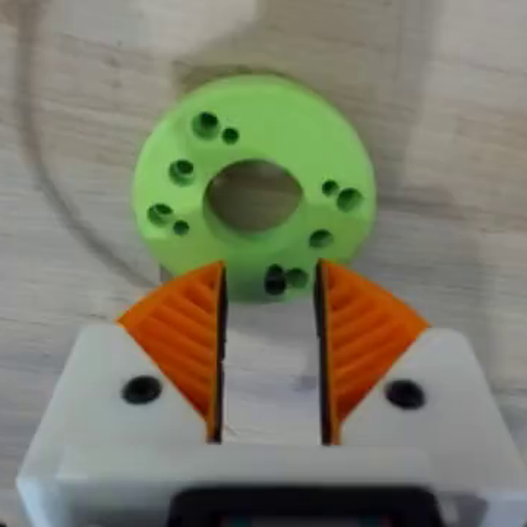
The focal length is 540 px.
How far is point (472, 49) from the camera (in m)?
0.187
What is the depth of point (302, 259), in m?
0.207
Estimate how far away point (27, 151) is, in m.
0.205
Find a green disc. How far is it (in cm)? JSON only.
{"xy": [253, 117], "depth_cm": 17.8}
